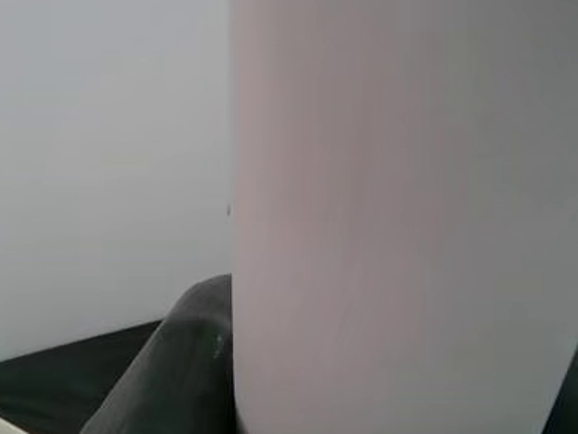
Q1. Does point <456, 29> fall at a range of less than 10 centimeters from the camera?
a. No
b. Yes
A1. b

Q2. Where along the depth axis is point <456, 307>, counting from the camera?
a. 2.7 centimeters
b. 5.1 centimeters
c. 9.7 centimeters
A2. b

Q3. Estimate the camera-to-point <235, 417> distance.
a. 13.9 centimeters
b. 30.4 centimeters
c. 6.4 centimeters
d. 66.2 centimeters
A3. c

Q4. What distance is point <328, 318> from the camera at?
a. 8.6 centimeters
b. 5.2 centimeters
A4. b

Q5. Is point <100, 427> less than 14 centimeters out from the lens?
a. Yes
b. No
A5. a

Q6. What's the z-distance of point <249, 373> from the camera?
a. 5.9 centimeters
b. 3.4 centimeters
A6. a

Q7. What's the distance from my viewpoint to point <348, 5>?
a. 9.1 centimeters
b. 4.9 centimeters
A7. b

